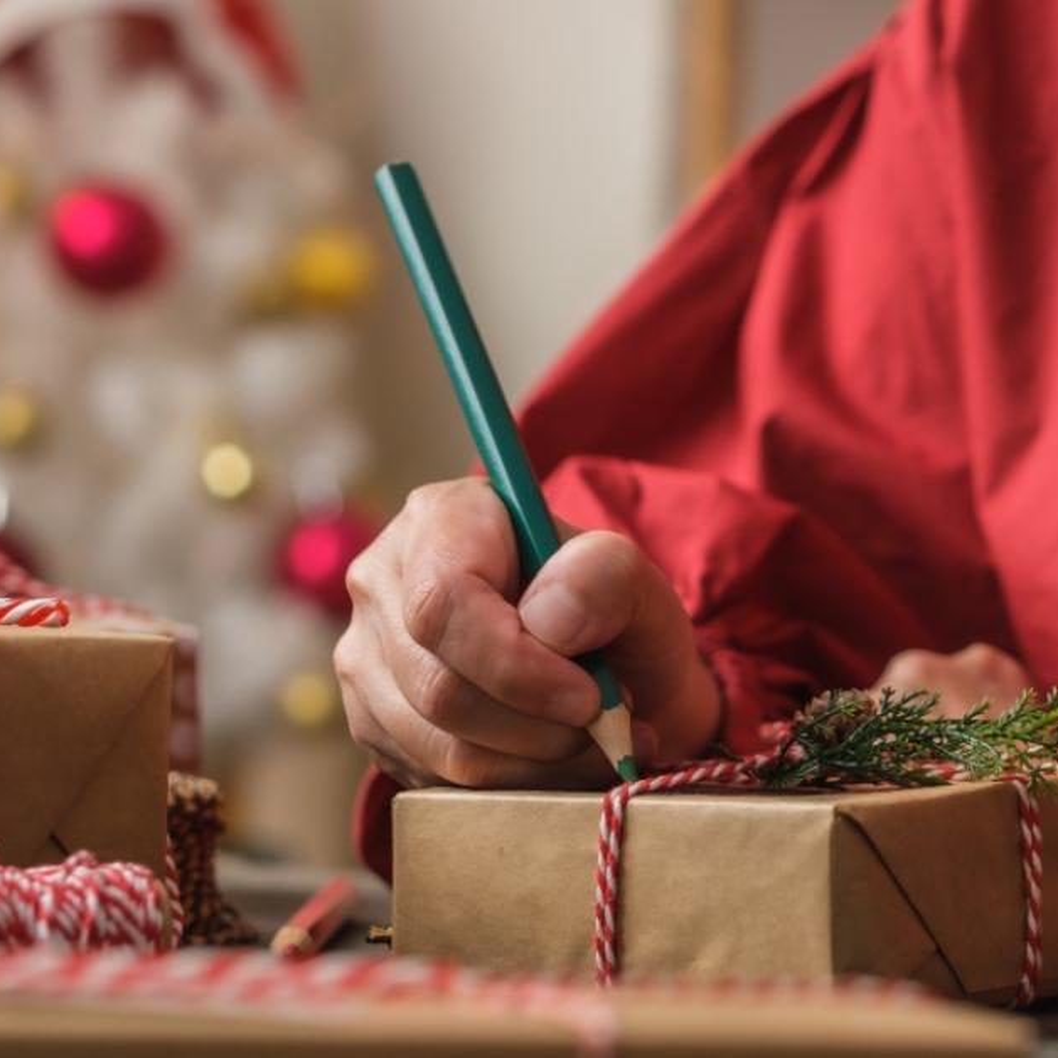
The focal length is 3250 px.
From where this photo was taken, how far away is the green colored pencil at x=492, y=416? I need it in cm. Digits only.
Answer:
84.1
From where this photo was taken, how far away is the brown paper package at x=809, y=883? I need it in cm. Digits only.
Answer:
71.9
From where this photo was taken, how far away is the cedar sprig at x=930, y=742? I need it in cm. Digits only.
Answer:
77.6
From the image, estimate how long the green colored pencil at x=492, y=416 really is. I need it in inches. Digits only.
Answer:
6.7
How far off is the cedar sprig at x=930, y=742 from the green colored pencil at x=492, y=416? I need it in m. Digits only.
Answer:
0.150
